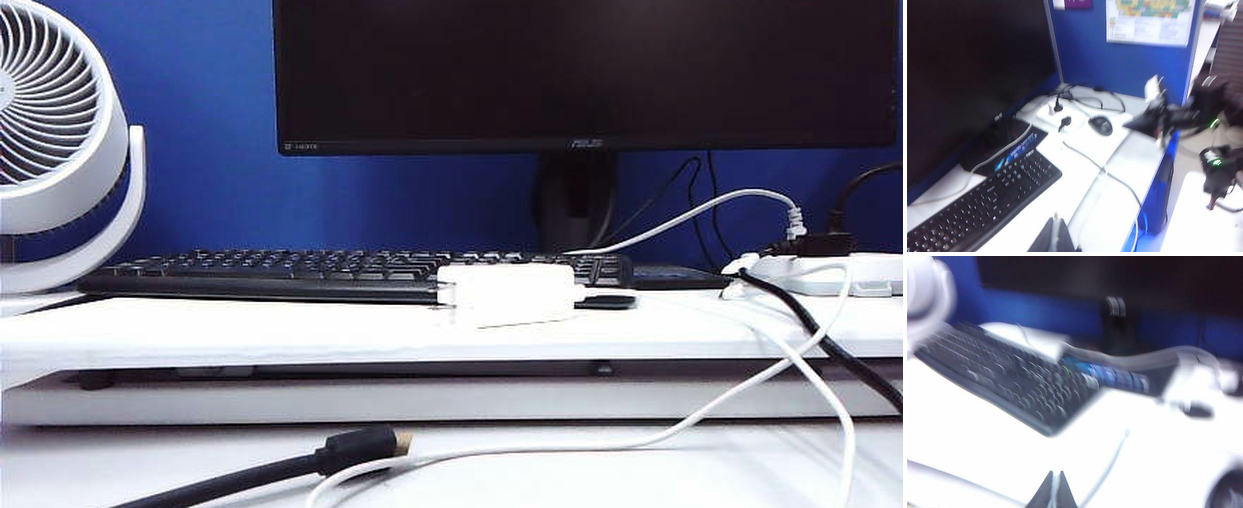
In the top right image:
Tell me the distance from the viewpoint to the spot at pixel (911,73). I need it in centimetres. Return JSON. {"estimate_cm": 48.8}
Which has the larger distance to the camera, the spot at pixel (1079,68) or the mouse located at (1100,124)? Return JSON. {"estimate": "spot at pixel (1079,68)"}
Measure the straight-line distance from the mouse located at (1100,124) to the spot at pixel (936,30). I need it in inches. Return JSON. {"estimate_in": 20.3}
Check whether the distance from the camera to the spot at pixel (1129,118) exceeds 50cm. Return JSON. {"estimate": true}
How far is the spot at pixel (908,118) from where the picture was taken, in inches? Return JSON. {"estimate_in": 19.9}
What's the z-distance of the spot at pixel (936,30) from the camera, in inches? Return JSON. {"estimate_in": 19.9}
